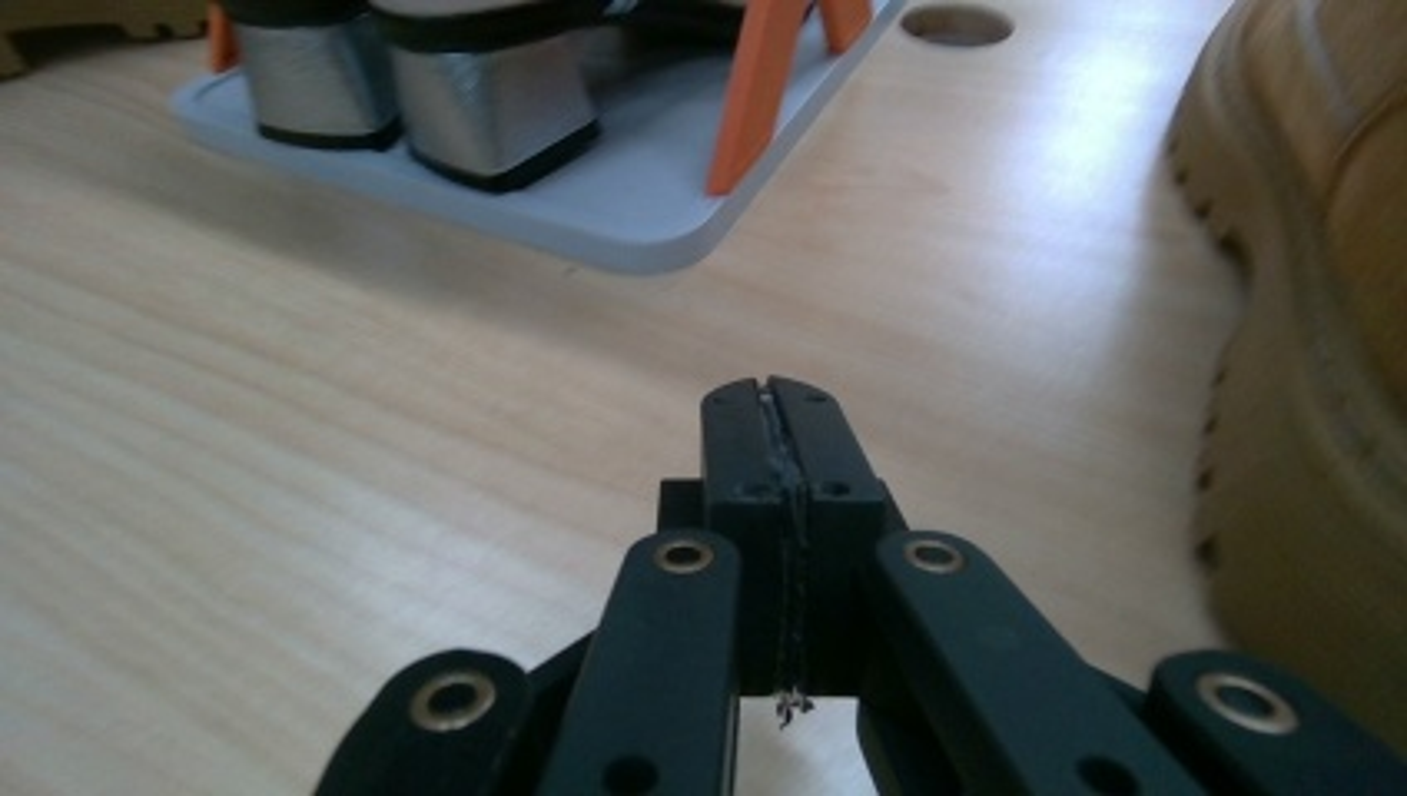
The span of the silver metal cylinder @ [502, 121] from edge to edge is 1.5 in.
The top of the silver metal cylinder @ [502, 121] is 1.9 in above the tabletop.
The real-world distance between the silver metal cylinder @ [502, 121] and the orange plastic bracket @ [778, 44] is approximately 3.4 in.
